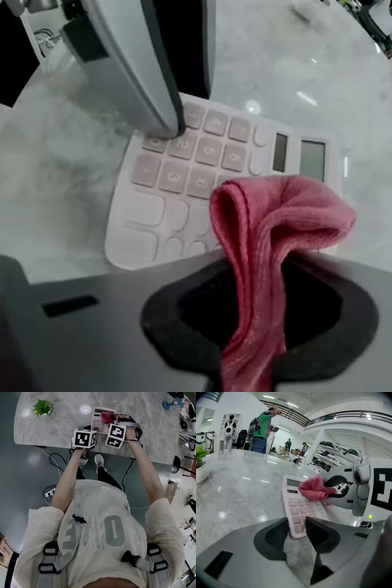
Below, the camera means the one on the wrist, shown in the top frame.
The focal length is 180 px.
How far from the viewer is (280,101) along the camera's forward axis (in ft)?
0.489

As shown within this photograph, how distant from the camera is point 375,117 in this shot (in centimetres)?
18.7

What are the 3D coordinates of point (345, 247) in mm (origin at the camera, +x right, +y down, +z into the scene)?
(163, 69, 161)

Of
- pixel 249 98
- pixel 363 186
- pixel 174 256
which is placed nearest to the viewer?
pixel 174 256

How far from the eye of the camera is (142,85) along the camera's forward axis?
7.2cm

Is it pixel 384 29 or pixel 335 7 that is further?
pixel 384 29

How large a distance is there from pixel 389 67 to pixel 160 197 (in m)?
0.653

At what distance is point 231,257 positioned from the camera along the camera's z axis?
0.082 metres

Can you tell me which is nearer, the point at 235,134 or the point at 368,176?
the point at 235,134

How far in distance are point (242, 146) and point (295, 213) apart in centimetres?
6.2

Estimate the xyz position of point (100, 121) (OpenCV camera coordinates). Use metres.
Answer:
(-0.070, -0.048, 0.124)

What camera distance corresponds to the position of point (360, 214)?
0.552 feet

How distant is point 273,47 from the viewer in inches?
5.86

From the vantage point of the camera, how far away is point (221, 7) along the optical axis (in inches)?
5.45

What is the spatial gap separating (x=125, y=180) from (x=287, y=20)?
0.925 feet

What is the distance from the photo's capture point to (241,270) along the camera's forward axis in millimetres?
80

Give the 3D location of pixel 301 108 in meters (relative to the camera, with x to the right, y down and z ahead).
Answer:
(0.107, -0.092, 0.154)

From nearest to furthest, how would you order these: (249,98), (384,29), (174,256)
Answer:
(174,256) < (249,98) < (384,29)

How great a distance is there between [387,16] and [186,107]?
12.774 ft

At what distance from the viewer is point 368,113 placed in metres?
0.182

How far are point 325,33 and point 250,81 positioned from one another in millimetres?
221

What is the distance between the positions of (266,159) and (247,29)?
15.9 cm

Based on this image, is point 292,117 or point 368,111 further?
point 368,111
